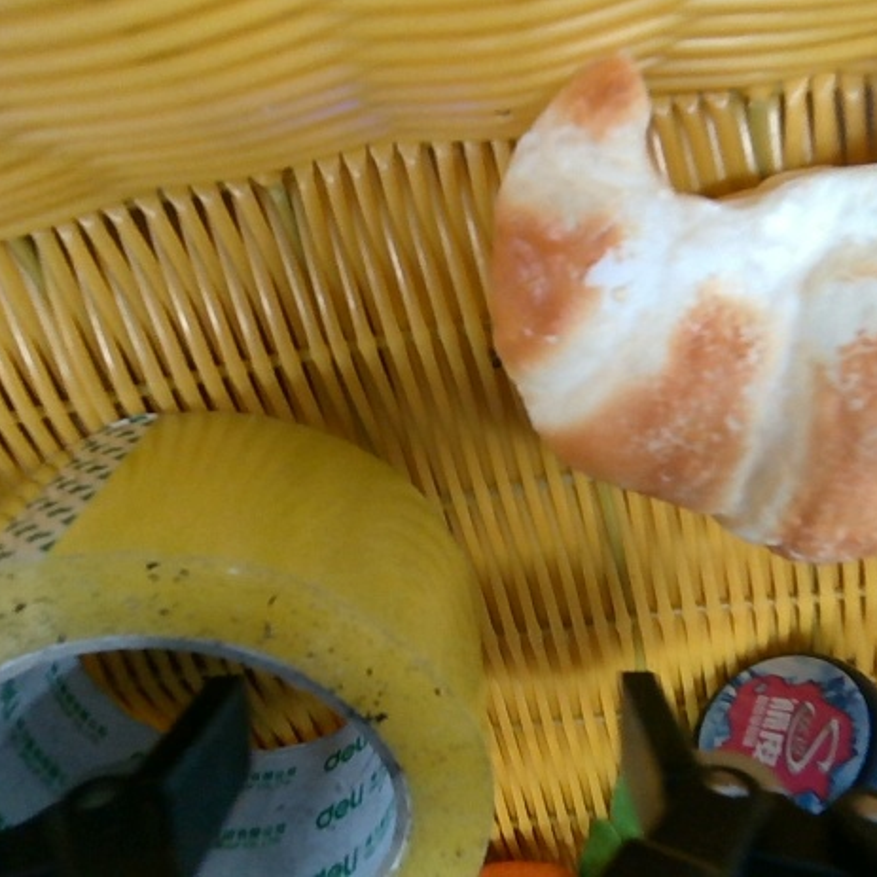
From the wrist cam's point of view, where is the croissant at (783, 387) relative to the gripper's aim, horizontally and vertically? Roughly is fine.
Right: 2 inches, up: 3 inches.
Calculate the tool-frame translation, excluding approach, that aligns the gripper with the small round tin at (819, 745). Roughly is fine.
Right: 3 inches, down: 0 inches.
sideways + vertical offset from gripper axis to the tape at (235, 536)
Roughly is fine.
Left: 1 inch, up: 2 inches.
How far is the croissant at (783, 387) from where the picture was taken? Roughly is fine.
Approximately 4 inches.
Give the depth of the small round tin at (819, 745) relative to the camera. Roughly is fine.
Approximately 6 inches.
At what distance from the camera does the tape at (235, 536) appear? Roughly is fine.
Approximately 4 inches.
